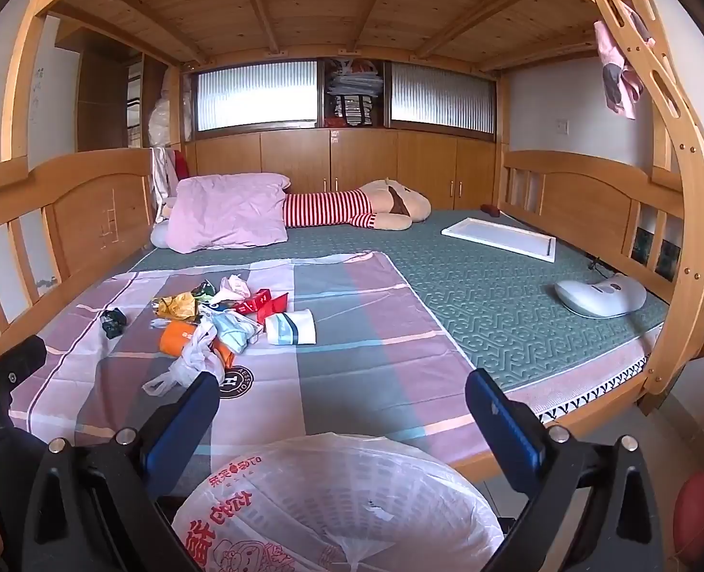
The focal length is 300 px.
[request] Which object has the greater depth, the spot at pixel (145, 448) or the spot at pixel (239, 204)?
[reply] the spot at pixel (239, 204)
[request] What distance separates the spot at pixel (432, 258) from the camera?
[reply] 94.1 centimeters
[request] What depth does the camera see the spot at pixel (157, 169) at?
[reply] 107.0 centimeters
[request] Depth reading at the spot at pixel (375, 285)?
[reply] 73.6 centimeters
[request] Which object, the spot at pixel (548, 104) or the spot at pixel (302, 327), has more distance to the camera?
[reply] the spot at pixel (548, 104)
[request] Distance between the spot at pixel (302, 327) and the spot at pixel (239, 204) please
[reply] 78.8 centimeters
